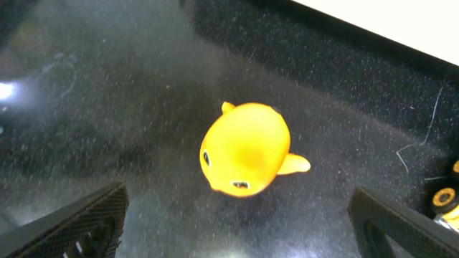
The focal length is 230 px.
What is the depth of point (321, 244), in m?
0.247
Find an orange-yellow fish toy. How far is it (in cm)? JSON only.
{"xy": [244, 154], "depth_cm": 14.8}
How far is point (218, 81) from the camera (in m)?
0.315
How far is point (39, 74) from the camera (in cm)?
35.6
